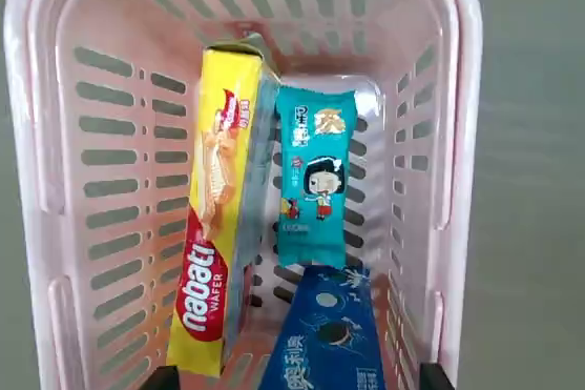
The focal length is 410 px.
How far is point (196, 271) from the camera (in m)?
0.241
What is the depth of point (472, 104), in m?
0.160
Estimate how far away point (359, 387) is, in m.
0.173
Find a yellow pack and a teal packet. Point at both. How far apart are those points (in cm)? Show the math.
Yellow pack: at (238, 85), depth ≈ 22.3 cm
Teal packet: at (318, 120), depth ≈ 28.1 cm
Gap in the image plane ≈ 4.3 cm
Depth gap = 28.1 - 22.3 = 5.8 cm
Distance = √(gap in the image plane² + depth gap²) = √(4.3² + 5.8²) = 7.2 cm
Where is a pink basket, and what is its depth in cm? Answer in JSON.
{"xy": [104, 44], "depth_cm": 21.1}
